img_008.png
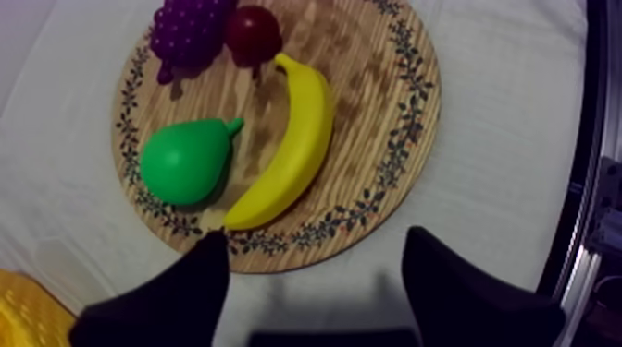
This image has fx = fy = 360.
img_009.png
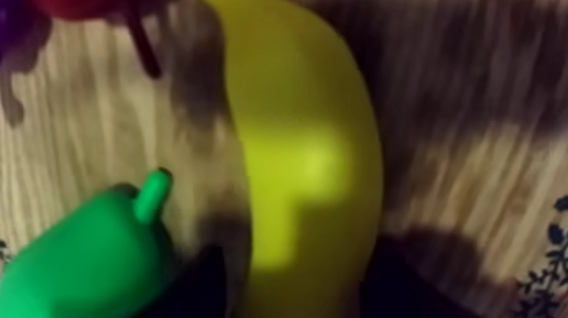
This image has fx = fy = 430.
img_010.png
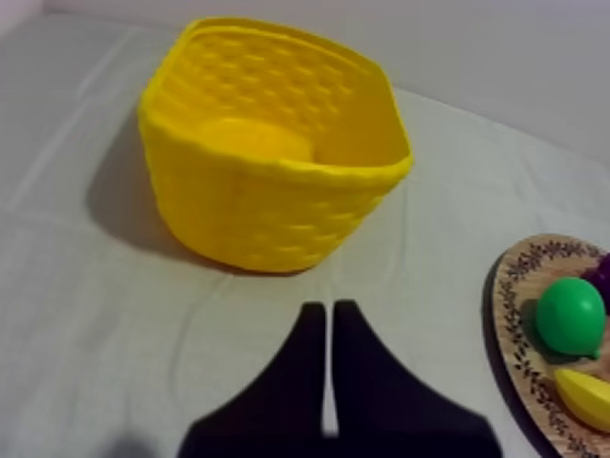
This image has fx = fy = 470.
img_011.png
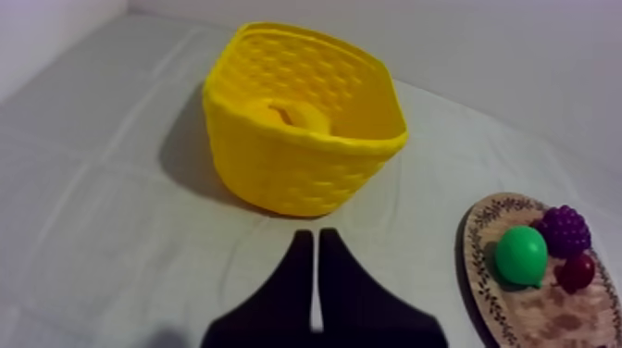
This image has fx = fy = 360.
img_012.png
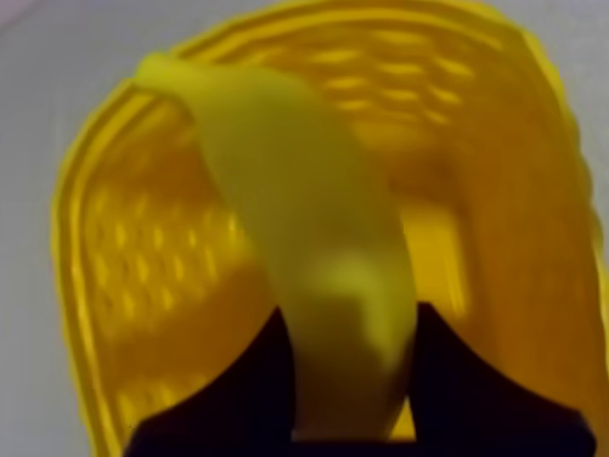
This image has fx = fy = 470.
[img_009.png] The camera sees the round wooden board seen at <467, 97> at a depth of 121 millimetres.
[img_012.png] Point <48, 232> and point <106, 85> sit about 120 millimetres from each other.
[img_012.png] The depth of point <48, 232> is 326 millimetres.
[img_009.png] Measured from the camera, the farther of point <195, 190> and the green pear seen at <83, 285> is point <195, 190>.
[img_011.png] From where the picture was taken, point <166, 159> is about 391 millimetres away.
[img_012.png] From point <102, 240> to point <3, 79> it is 291 millimetres.
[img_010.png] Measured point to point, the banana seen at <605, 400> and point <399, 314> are 193 millimetres apart.
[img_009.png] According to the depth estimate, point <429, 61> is 121 millimetres from the camera.
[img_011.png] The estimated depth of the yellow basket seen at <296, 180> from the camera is 325 millimetres.
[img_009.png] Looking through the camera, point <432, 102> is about 125 millimetres away.
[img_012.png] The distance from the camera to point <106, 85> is 310 millimetres.
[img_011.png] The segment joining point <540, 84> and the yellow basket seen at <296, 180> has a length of 668 millimetres.
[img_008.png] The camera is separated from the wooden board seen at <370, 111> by 304 millimetres.
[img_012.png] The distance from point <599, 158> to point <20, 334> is 434 millimetres.
